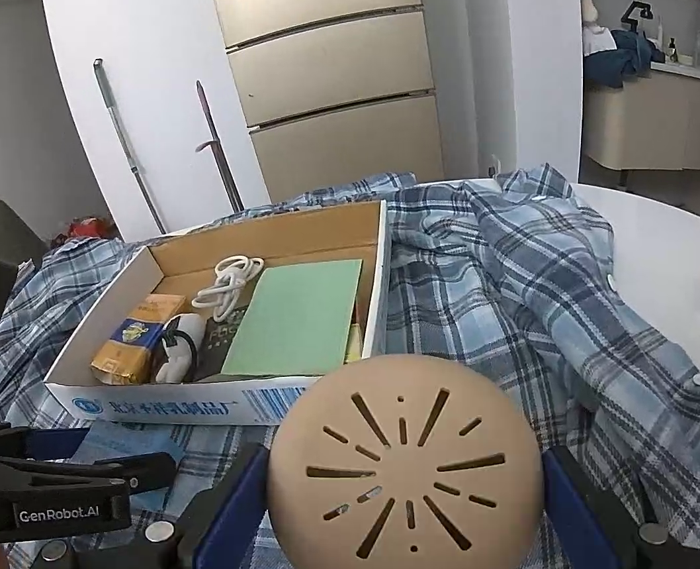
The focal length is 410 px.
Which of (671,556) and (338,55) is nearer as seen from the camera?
(671,556)

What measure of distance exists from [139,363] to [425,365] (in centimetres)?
22.7

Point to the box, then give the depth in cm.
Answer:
(172, 405), 21.0 cm

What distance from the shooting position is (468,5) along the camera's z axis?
4.022 feet

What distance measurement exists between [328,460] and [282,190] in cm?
114.3

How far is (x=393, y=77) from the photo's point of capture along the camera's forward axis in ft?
3.242

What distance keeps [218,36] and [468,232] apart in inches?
59.16

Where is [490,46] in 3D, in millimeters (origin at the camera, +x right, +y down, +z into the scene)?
(434, -821, 1143)

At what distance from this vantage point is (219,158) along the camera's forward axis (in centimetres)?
129.2

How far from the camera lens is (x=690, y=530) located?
8.2 centimetres

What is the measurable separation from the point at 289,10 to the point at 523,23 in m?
0.648

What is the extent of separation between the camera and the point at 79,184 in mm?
2800

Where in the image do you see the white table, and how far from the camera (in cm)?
(668,229), 29.3 cm

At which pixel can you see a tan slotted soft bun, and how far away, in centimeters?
[403,487], 9.2 centimeters

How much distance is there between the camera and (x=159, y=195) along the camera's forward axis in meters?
1.678

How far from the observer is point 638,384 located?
13.8 centimetres

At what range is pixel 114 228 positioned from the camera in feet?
9.266

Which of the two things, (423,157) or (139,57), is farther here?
(139,57)

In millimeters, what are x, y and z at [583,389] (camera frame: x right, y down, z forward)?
(104, 45, 155)

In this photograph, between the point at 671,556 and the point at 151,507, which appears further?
the point at 151,507
